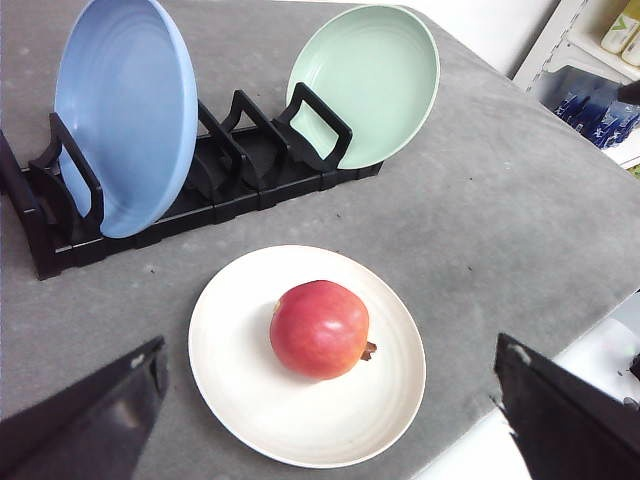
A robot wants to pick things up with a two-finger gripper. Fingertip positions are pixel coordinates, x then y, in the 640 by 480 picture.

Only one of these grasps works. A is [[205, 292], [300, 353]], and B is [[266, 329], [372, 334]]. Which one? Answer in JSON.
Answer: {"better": "B", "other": "finger_hits_object"}

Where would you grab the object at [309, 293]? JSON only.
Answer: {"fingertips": [[270, 303], [366, 357]]}

